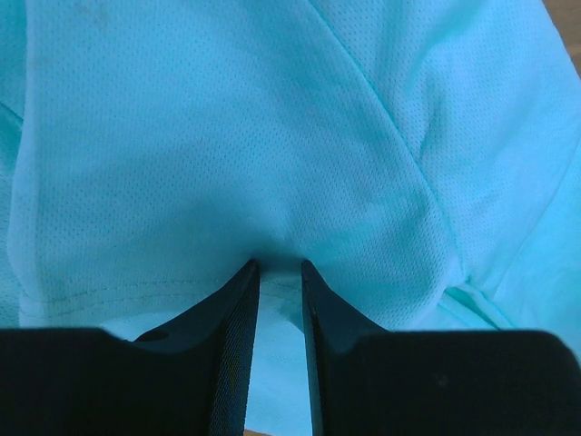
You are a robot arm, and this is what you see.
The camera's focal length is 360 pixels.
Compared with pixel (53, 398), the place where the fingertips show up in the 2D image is higher.
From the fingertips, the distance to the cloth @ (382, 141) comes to 6.5 cm.
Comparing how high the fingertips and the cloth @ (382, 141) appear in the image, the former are lower.
